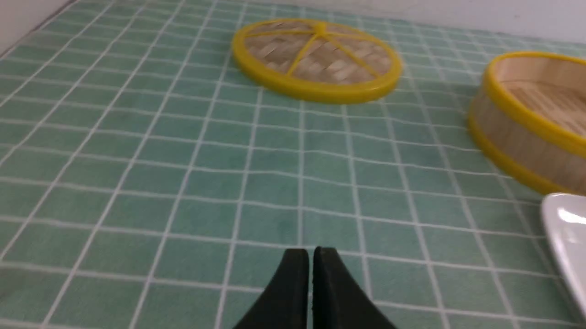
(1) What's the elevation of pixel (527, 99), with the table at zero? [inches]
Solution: about 1.0 inches
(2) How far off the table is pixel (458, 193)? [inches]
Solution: about 0.0 inches
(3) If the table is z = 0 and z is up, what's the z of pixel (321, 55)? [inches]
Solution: about 1.1 inches
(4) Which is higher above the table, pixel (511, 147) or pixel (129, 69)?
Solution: pixel (511, 147)
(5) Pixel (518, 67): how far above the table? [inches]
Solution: about 1.8 inches
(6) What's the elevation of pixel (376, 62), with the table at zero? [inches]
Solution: about 0.9 inches
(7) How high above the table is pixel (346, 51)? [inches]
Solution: about 1.2 inches
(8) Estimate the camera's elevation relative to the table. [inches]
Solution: about 9.3 inches
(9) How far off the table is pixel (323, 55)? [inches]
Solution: about 1.1 inches
